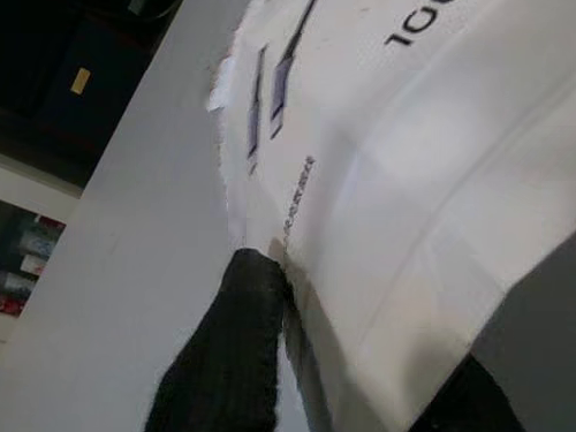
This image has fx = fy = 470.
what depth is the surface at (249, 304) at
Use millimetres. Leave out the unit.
70
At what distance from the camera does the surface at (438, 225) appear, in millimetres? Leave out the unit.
60
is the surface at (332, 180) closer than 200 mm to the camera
yes
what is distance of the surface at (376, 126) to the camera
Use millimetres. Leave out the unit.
76
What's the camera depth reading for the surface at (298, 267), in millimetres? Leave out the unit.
91
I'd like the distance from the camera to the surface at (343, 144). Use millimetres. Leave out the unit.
82
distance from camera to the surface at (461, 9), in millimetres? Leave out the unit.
72
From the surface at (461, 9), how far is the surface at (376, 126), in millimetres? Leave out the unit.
21
